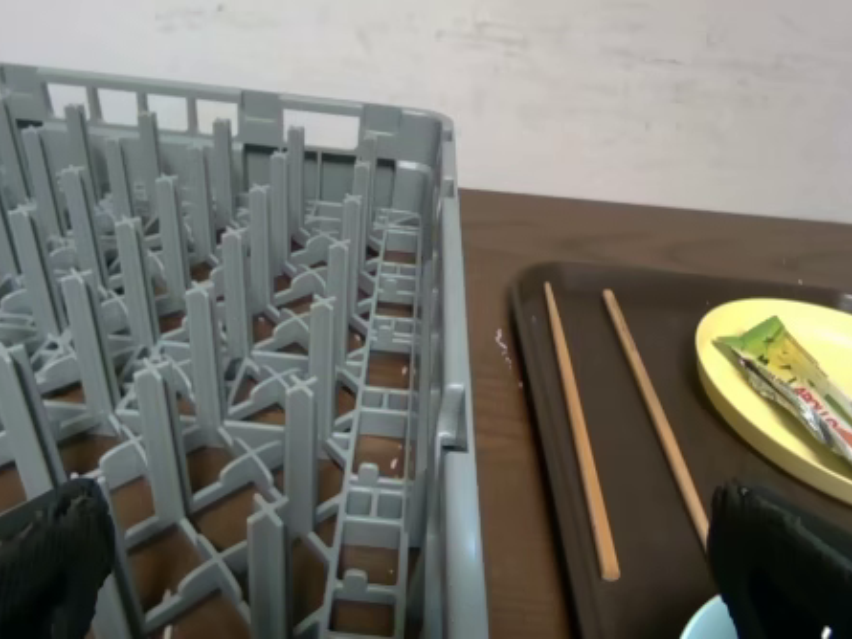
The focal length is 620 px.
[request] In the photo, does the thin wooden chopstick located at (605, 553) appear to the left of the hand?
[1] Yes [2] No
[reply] 2
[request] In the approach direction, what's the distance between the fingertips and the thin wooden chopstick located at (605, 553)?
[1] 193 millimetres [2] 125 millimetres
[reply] 2
